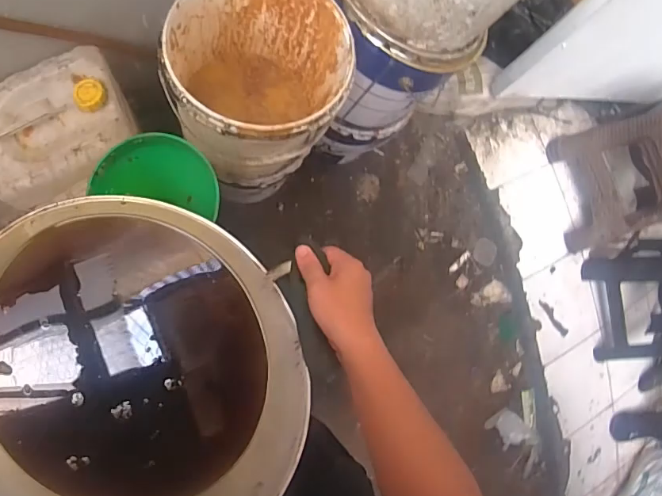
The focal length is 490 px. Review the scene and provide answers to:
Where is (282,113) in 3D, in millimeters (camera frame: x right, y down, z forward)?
(-94, -280, 993)

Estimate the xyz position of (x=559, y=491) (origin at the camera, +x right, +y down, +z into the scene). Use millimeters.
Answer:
(870, 825, 1438)

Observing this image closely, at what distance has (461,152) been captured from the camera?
1541 mm

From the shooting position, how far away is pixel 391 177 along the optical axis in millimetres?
1492

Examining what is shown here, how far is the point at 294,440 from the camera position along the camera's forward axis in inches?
20.52

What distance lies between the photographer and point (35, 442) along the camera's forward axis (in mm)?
505

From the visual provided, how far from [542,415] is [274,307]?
4.318 ft

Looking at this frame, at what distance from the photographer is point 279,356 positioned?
566mm

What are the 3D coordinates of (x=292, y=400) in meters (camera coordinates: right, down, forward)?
(-0.038, 0.173, 0.540)

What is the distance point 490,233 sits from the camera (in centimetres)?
153.5

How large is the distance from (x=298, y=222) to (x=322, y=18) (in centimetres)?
73.5

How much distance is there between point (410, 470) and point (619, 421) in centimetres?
155.3

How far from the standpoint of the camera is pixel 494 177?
4.876 ft

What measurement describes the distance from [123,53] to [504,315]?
1.356 metres

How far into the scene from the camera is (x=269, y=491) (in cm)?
50.4

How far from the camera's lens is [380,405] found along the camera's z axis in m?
0.441

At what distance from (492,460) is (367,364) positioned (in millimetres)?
1301
